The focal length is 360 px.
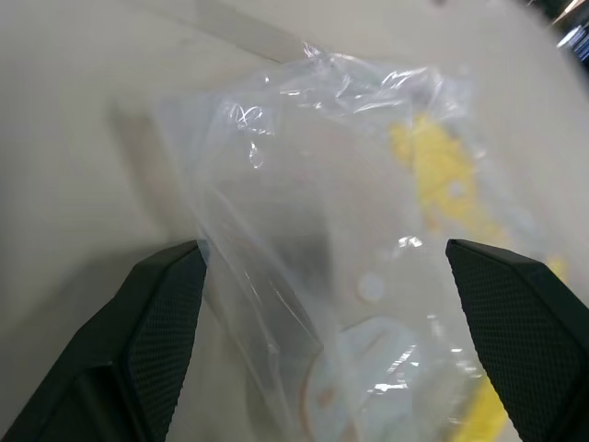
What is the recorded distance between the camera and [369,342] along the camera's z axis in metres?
0.121

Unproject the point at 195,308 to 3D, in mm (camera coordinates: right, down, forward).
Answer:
(-24, 21, 91)

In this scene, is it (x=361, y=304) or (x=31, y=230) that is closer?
(x=31, y=230)

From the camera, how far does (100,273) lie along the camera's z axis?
0.090 m

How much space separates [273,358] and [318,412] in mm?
20

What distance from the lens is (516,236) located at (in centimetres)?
20.0

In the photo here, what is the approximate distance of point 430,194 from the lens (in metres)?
0.171

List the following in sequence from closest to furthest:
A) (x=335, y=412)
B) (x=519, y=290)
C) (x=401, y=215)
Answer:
(x=519, y=290) → (x=335, y=412) → (x=401, y=215)

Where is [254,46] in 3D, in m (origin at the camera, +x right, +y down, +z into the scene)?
(-0.016, -0.075, 0.153)

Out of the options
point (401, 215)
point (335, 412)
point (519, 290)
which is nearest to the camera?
point (519, 290)

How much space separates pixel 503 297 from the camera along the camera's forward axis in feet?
0.253

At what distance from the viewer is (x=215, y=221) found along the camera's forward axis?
10.8 cm

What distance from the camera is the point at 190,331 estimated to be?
86mm

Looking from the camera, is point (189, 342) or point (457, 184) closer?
point (189, 342)

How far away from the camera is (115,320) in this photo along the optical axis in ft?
0.207

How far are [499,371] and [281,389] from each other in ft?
0.180

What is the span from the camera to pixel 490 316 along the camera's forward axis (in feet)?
0.271

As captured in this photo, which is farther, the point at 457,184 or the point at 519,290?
the point at 457,184

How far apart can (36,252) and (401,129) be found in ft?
0.512

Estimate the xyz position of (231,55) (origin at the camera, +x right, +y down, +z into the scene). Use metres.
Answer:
(-0.024, -0.067, 0.143)

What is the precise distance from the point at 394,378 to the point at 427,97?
15.9cm

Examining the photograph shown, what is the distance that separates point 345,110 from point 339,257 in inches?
2.71

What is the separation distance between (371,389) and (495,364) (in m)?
0.046
